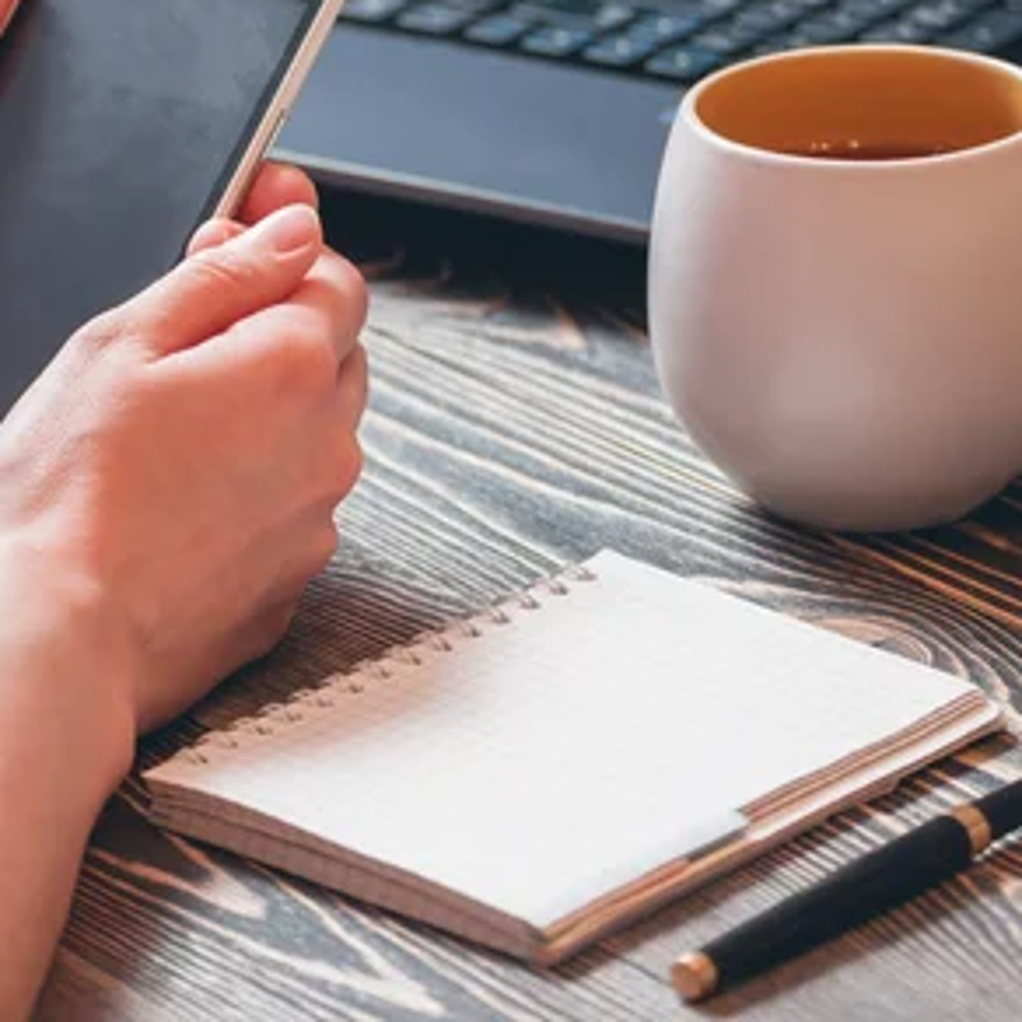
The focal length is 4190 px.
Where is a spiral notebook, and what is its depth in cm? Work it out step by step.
Location: (568, 757)
Edges: (155, 820), (981, 694)
Span in the image = sqrt((981 - 155)**2 + (820 - 694)**2) = 836 px
Real span ~ 13.5 cm
Depth = focal length * real span / span in the image = 4190 * 13.5 / 836 = 67.7 cm
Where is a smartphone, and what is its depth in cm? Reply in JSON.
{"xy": [64, 180], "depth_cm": 76.4}
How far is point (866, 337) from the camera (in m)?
0.719
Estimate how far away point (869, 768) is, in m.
0.673
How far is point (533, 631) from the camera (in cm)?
71.0
